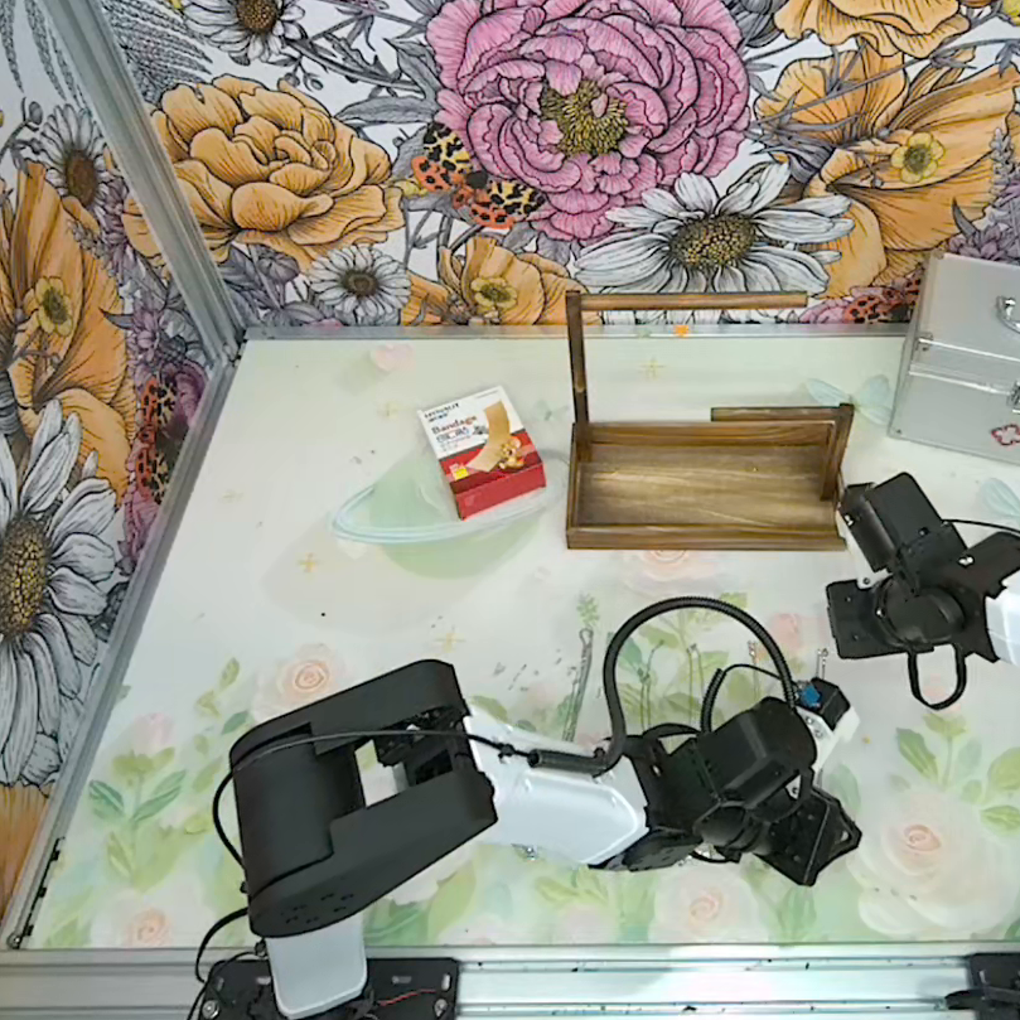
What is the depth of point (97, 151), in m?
1.000
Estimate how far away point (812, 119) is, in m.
1.039
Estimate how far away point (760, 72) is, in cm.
100.5
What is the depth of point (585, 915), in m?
0.808
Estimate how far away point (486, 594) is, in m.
1.016
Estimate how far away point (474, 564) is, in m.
1.027
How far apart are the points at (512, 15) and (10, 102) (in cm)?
46.3
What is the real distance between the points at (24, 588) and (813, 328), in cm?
94.2
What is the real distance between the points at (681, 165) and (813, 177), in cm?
15.5
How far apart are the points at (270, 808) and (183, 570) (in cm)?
63.3
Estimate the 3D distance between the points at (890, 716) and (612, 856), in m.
0.394
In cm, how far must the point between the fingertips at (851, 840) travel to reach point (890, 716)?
14.2
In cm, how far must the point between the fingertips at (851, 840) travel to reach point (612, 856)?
28.5
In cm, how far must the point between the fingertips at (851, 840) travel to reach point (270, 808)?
52.5
